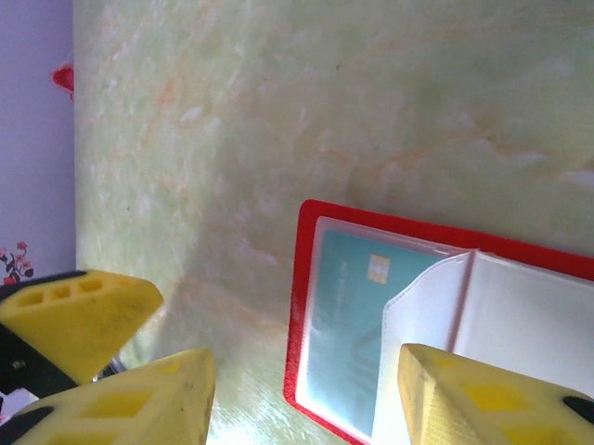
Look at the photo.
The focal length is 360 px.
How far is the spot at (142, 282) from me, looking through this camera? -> Approximately 6.9 in.
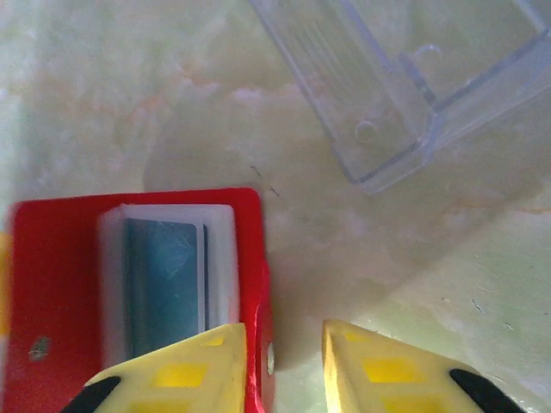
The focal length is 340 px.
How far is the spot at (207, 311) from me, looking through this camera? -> Approximately 5.4 in.
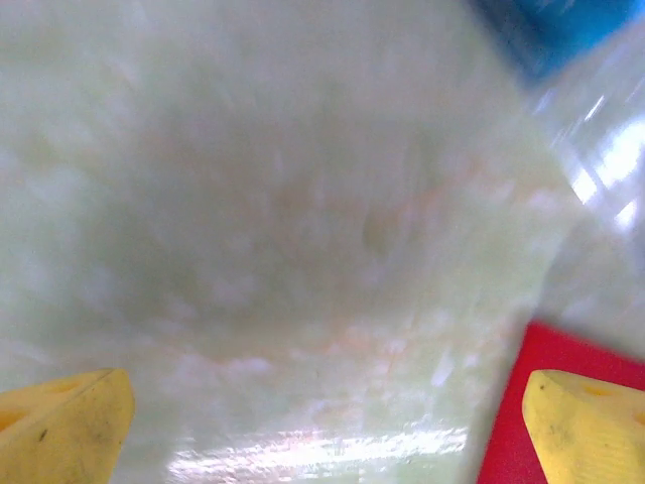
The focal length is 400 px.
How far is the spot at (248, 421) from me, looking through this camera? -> Approximately 6.1 in.
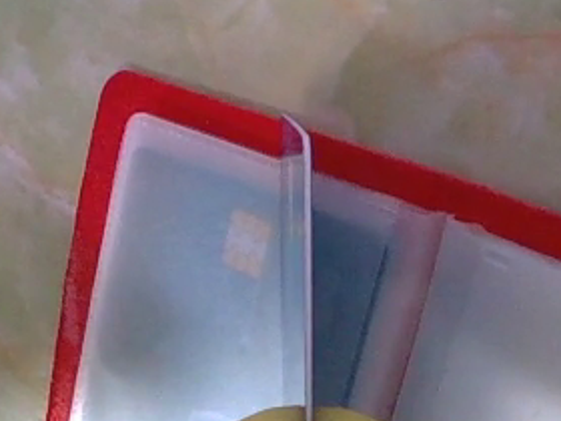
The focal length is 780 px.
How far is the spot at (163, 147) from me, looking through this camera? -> Approximately 5.7 in.
